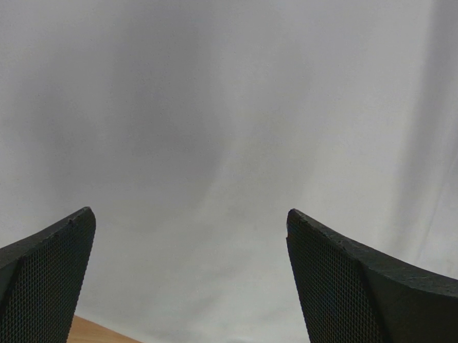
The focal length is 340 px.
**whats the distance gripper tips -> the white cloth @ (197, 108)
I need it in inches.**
2.4 in

